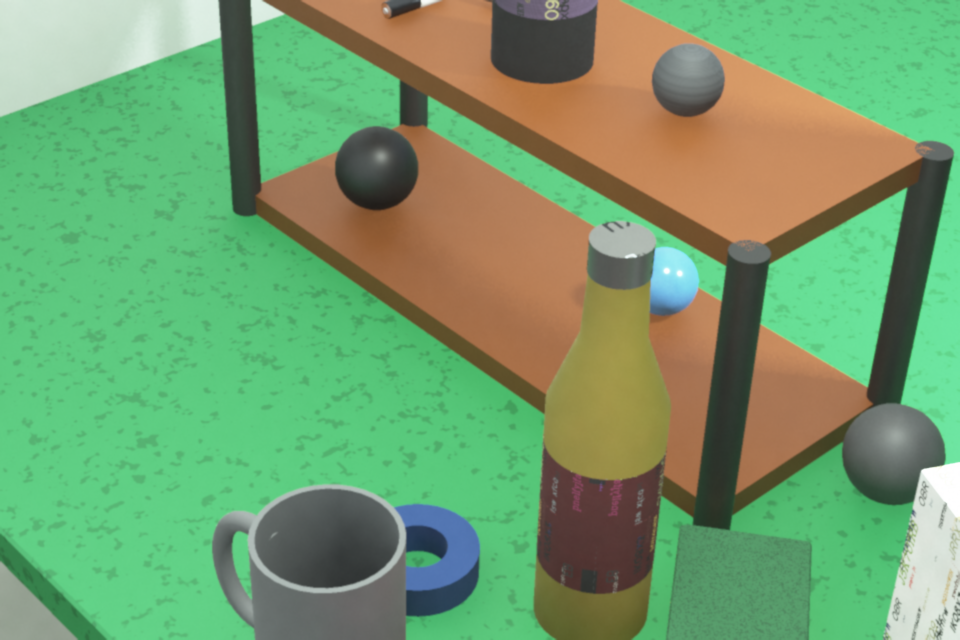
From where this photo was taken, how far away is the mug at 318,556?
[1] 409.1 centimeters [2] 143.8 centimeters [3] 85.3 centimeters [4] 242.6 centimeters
3
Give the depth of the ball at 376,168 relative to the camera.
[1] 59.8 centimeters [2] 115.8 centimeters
2
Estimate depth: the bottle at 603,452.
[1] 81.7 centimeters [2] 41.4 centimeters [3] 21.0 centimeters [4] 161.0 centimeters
1
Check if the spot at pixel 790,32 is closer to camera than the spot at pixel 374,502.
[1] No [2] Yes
1
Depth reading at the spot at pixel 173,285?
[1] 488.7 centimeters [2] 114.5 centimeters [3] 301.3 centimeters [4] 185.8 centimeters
2
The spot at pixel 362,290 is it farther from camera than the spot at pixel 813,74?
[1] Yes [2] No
2
